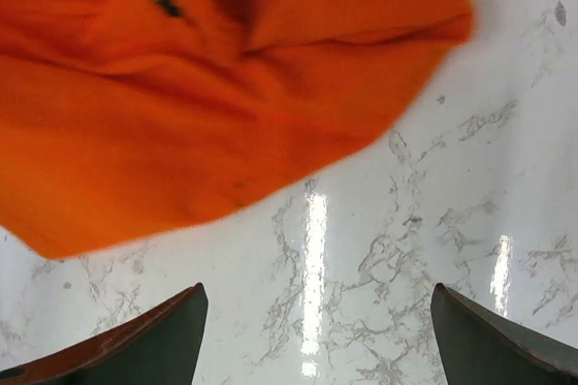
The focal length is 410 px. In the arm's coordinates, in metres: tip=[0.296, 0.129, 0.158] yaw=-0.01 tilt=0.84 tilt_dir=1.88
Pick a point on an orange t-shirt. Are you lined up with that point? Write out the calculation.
Orange t-shirt: at (180, 116)
Where the gripper would land if lowered vertically: (388, 254)
Error right in the picture ≈ -0.145 m
Error up in the picture ≈ 0.100 m
Picture right, in the arm's axes = (cos(yaw), sin(yaw)) = (cos(-0.01), sin(-0.01)) = (1.000, -0.010)
Picture up, in the arm's axes = (-sin(yaw), cos(yaw)) = (0.010, 1.000)
Move = error right × picture right + error up × picture up = -0.145 × (1.000, -0.010) + 0.100 × (0.010, 1.000) = (-0.144, 0.101) m
Goal = tip + move = (0.296, 0.129) + (-0.144, 0.101) = (0.152, 0.230) m
Length of the move = √((-0.144)² + 0.101²) = 0.176 m
Lined up (within 0.02 m)? 0.176 ≥ 0.02, so no
